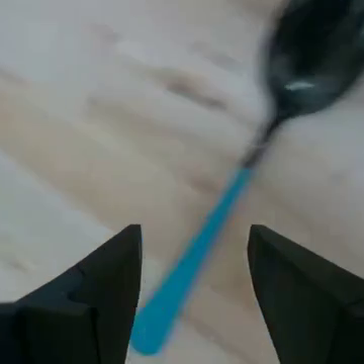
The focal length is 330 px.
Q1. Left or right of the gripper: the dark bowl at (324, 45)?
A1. right

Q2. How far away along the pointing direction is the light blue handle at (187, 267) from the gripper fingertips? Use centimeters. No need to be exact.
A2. 5

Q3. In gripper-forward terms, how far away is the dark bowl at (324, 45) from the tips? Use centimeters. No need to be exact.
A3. 5

